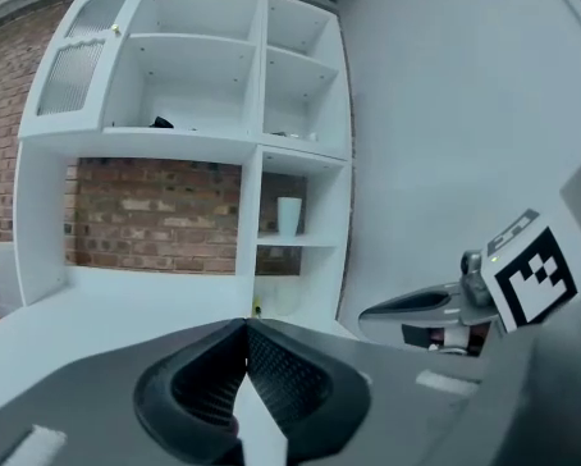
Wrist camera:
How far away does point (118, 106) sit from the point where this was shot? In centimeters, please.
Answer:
34.7 cm.
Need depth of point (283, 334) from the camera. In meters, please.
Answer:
0.087 m.
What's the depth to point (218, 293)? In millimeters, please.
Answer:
672 mm.
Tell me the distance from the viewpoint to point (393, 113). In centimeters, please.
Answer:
77.2 cm.
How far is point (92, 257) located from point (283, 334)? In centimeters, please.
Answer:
90.7 cm.
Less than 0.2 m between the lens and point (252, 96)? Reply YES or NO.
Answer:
NO.
